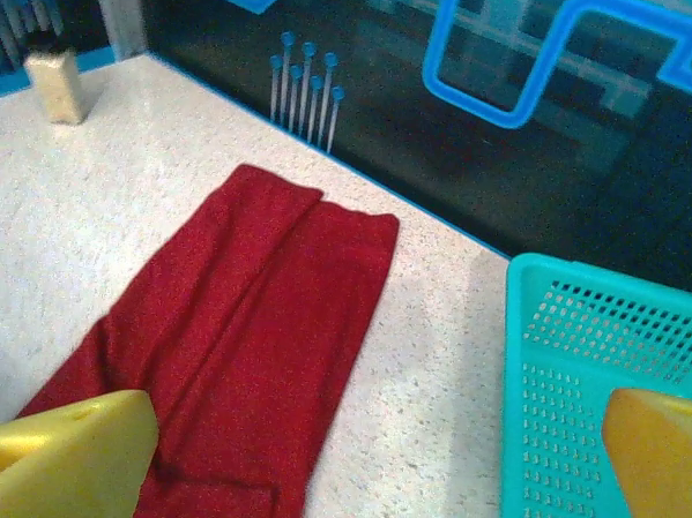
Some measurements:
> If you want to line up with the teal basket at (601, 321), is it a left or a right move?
Easy: right.
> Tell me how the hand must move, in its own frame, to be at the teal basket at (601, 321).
The gripper should go 21.9 cm right, 18.5 cm down and 29.0 cm forward.
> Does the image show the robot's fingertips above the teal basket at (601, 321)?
No.
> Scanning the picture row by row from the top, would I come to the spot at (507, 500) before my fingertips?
No.
